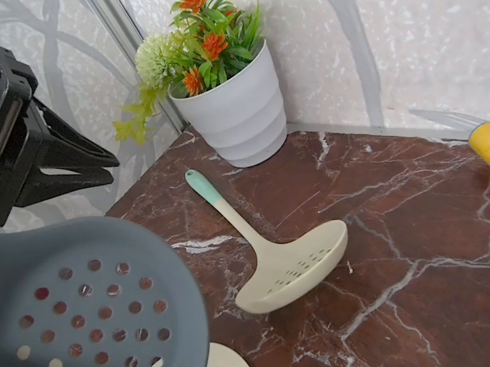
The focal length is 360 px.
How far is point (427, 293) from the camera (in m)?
0.26
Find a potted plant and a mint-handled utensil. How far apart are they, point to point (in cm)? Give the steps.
Potted plant: pixel (206, 65), depth ≈ 37.5 cm
Mint-handled utensil: pixel (314, 258), depth ≈ 28.1 cm
Gap in the image plane ≈ 19.4 cm
Depth gap = 37.5 - 28.1 = 9.4 cm
Distance = √(gap in the image plane² + depth gap²) = √(19.4² + 9.4²) = 21.6 cm
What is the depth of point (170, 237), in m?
0.44
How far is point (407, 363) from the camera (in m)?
0.24
